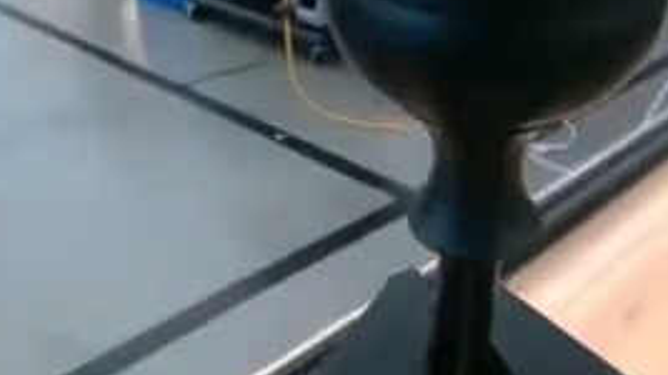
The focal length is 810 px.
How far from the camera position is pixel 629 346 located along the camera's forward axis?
384mm

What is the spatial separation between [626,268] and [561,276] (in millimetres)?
37

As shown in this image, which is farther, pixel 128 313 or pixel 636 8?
pixel 128 313

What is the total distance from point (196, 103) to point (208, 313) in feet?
3.719

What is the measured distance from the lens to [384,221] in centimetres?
206.9

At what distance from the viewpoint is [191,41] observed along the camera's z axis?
10.734ft

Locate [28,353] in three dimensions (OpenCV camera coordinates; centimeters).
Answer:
(-61.8, 33.8, 167.9)

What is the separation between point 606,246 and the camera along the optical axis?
0.458 m

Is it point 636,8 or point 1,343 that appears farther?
point 1,343

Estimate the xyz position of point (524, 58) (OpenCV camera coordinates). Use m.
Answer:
(0.016, -0.010, 0.065)

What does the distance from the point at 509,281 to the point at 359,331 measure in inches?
14.08

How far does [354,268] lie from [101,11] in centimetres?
223.1

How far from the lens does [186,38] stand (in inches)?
128.83

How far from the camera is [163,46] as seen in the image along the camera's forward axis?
3218mm

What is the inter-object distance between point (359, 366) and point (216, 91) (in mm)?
2792

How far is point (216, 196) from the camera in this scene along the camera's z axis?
2.197 m

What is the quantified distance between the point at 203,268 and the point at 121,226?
12.23 inches

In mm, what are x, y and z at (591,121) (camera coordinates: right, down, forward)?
(825, -212, 2546)

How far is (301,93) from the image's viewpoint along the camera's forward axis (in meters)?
2.785

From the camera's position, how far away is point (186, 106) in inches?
106.87
